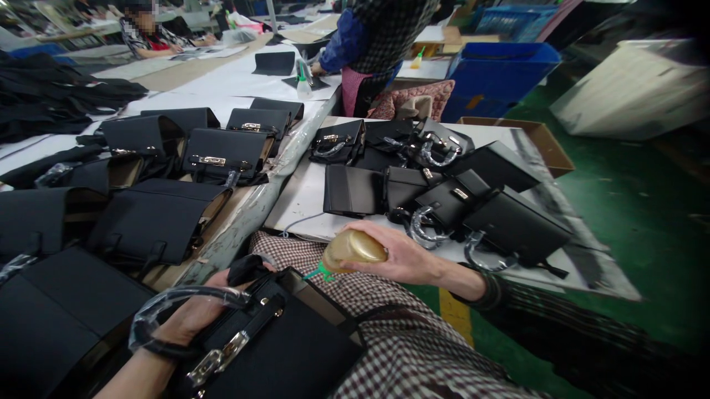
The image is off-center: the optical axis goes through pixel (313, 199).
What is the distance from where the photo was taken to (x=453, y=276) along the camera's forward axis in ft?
0.66

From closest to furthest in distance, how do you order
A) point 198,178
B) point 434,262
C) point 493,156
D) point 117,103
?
point 434,262 → point 198,178 → point 493,156 → point 117,103

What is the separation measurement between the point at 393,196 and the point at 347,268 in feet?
1.20

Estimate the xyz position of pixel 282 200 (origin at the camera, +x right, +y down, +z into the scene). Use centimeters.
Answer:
(-10.3, 0.6, 57.6)

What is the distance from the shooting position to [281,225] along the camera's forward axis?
0.51m

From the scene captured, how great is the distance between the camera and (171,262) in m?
0.31

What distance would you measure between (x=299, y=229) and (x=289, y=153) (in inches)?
12.55

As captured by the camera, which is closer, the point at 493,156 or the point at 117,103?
the point at 493,156

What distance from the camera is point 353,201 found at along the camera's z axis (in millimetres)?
470

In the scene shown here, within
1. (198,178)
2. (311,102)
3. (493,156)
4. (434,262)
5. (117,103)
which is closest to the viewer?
(434,262)

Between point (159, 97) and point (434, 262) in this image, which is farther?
point (159, 97)

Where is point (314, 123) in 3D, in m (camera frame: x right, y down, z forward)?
(0.003, -0.385, 0.668)

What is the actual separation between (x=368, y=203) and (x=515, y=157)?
488 mm

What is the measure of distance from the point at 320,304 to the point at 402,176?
46.7 cm

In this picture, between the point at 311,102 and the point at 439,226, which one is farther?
the point at 311,102

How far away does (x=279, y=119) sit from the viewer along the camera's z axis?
0.55m

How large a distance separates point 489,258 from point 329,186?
45.9cm

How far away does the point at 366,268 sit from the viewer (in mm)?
203

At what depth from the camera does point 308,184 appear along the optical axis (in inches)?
24.33

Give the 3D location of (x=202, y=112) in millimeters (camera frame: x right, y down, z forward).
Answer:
(-332, -342, 515)

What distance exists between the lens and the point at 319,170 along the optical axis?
659 millimetres

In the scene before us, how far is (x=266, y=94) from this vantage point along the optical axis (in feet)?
2.71

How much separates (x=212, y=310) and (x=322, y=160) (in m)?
0.59
